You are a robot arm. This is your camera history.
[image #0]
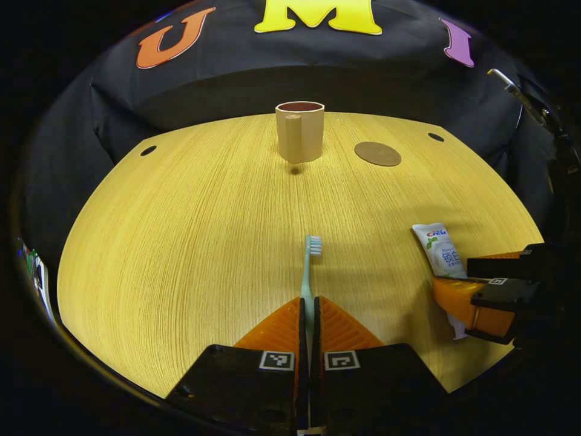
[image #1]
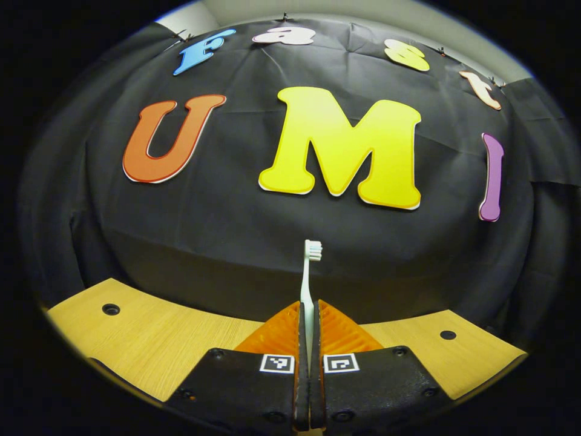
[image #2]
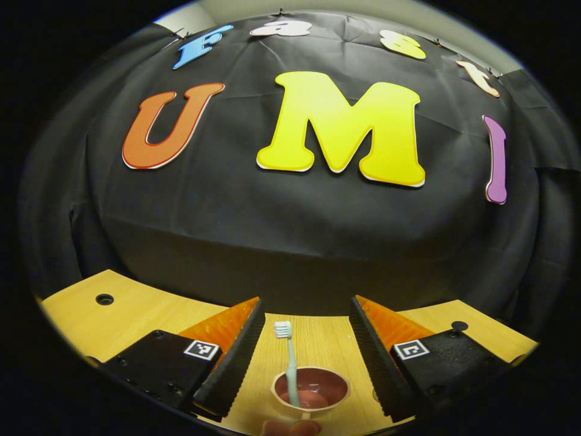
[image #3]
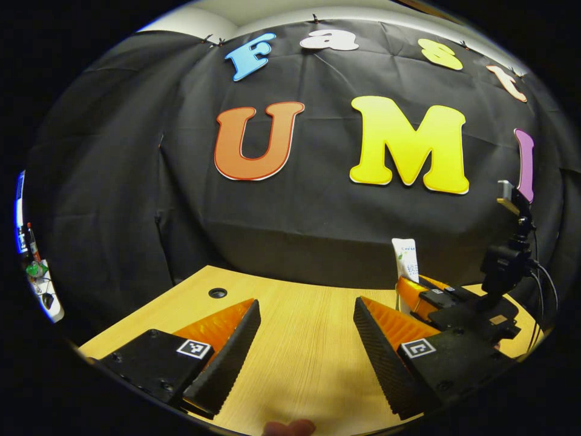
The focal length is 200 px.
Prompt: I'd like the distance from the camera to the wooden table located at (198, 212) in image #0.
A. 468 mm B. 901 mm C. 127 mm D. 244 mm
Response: D. 244 mm

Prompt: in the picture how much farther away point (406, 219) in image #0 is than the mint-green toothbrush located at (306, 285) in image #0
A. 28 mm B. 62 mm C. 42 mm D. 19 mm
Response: B. 62 mm

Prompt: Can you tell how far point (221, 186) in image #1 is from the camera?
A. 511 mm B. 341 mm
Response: B. 341 mm

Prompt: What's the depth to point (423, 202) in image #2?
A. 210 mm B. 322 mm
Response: B. 322 mm

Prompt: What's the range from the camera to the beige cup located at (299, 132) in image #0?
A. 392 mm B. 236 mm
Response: B. 236 mm

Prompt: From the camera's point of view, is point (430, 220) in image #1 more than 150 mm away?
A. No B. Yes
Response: B. Yes

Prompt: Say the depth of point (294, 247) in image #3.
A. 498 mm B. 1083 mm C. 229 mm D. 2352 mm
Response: A. 498 mm

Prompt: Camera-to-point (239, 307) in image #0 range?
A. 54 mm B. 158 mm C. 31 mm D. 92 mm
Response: B. 158 mm

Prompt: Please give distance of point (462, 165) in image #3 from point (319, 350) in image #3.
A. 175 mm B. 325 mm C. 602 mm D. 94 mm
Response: C. 602 mm

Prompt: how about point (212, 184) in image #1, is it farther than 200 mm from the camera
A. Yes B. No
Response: A. Yes

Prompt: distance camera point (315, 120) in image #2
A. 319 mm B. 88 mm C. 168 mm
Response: A. 319 mm

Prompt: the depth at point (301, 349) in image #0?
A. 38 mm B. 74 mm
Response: B. 74 mm

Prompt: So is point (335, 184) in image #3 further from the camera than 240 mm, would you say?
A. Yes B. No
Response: A. Yes

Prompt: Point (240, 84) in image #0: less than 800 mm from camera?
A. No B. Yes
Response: B. Yes

